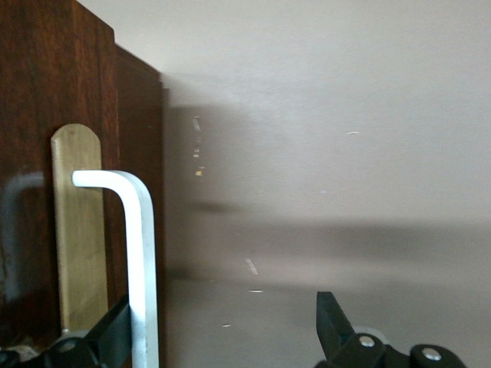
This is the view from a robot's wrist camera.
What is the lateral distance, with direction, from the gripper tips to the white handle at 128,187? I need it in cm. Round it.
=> Left: 4 centimeters
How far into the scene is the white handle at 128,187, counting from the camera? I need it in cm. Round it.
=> 13 centimeters
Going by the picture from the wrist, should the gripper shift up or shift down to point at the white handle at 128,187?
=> Up
